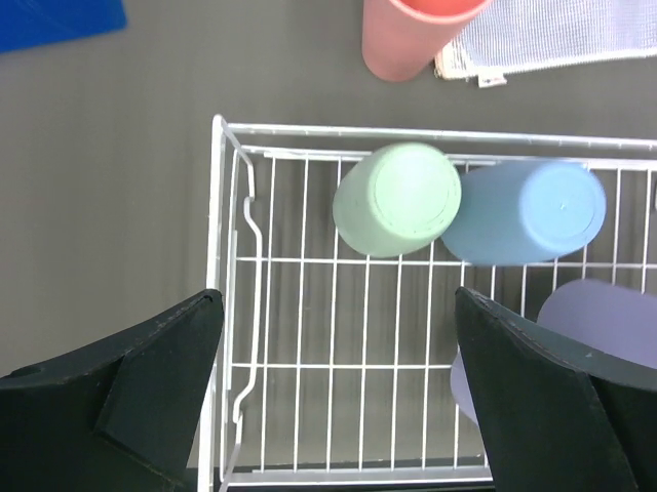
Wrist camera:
Which horizontal direction in the image must a gripper holding the light blue cup at (528, 210) go to deliver it to the pale green cup at (397, 200), left or right?

left

If someone said the pale green cup at (397, 200) is to the right of the light blue cup at (528, 210) in this photo, would they be right?

no

